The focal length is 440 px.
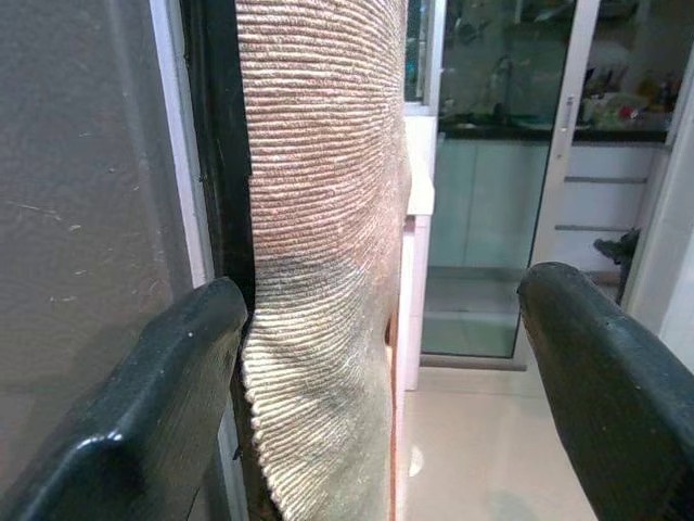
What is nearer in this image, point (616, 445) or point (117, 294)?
point (616, 445)

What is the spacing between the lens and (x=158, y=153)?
9.0 cm

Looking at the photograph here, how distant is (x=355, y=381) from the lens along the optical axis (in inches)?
4.78

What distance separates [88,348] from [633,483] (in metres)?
0.105

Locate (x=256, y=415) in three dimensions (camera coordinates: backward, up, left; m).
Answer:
(-0.101, -0.035, 0.021)

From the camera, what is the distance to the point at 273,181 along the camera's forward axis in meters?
0.089

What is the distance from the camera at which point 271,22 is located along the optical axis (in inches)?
3.16

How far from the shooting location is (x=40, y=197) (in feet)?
0.273

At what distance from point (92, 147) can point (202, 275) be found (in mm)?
35

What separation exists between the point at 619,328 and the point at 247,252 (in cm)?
7.0

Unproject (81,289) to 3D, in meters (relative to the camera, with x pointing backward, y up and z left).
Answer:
(-0.093, -0.005, 0.057)

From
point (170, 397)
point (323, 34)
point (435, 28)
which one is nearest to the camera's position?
point (170, 397)

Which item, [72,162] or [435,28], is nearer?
[72,162]

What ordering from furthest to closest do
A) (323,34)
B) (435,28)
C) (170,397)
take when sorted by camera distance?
(435,28) > (323,34) > (170,397)

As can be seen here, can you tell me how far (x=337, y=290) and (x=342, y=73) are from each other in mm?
49

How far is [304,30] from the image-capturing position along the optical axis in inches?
3.28

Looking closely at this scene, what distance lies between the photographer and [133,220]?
0.301 ft

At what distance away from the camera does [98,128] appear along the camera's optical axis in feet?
0.271

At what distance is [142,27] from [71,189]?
3.3cm

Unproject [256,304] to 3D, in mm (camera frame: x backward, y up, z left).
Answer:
(-96, -9, 20)

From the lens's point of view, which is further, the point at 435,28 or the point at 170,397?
the point at 435,28

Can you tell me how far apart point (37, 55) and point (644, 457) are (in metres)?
0.116

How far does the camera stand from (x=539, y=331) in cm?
9.2
